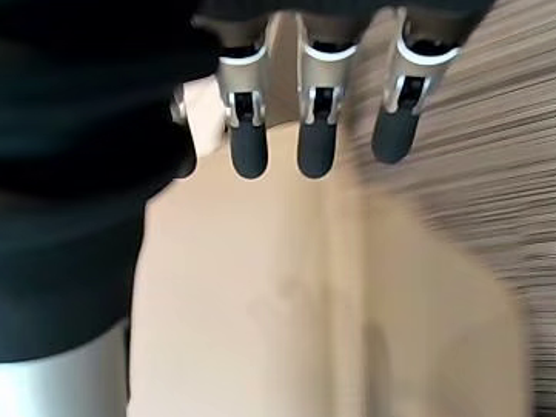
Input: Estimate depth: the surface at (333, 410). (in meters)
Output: 0.294 m
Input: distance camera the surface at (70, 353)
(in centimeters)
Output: 5.8 cm
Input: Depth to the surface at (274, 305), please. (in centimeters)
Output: 29.8 cm
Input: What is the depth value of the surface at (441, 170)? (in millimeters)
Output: 742 mm
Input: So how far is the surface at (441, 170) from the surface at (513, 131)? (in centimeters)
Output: 9.8 cm
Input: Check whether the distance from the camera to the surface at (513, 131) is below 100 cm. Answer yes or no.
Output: yes
